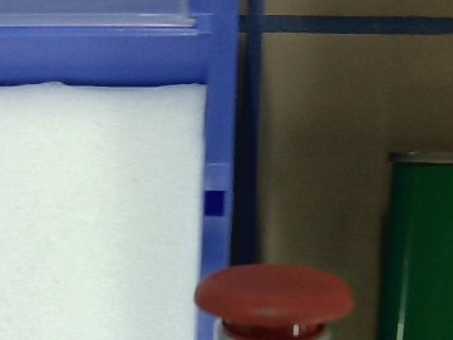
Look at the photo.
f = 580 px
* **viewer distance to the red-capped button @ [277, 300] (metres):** 0.128
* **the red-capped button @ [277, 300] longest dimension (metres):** 0.036
